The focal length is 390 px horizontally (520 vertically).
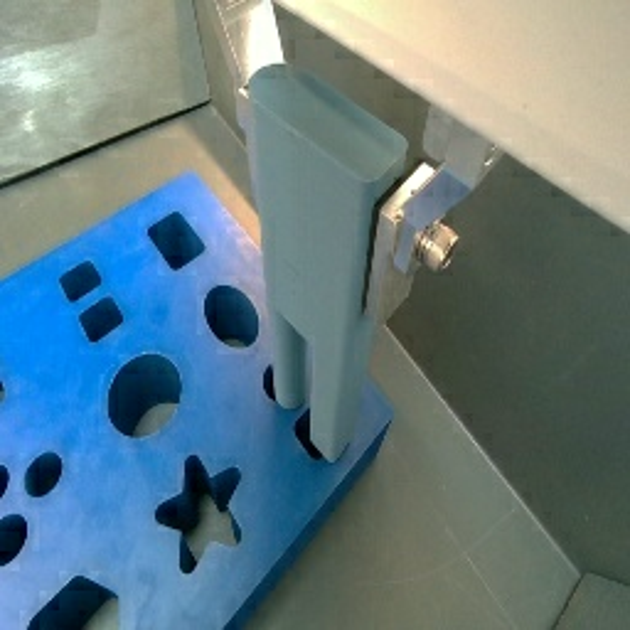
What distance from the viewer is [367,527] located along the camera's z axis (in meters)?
0.25

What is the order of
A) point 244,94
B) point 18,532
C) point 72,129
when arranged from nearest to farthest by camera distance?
point 244,94 < point 18,532 < point 72,129

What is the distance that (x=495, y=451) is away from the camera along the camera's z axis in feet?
0.91

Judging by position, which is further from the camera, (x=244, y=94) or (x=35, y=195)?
(x=35, y=195)

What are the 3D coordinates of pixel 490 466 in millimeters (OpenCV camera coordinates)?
(134, 83, 279)

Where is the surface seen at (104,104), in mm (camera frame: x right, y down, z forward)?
(-219, -170, 410)

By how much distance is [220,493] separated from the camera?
22.6 centimetres

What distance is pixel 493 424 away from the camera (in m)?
0.28

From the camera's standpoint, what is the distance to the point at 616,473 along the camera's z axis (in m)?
0.22

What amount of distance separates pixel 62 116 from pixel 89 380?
0.893 ft

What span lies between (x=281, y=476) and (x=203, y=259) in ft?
0.45

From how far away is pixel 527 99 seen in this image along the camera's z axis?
0.215 ft

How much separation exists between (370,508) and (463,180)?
0.21 metres

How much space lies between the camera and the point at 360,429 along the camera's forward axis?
232mm

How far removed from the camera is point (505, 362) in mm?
260

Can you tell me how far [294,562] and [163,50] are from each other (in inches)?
16.75

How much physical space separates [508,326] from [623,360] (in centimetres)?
6.2

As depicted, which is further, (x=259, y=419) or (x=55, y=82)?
(x=55, y=82)

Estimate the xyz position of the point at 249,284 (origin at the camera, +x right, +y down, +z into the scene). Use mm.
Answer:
(-42, -17, 276)

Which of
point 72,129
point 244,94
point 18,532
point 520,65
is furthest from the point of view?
point 72,129

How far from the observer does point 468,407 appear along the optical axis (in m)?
0.29

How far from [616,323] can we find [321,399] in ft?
0.55

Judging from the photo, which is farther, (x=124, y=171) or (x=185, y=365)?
(x=124, y=171)
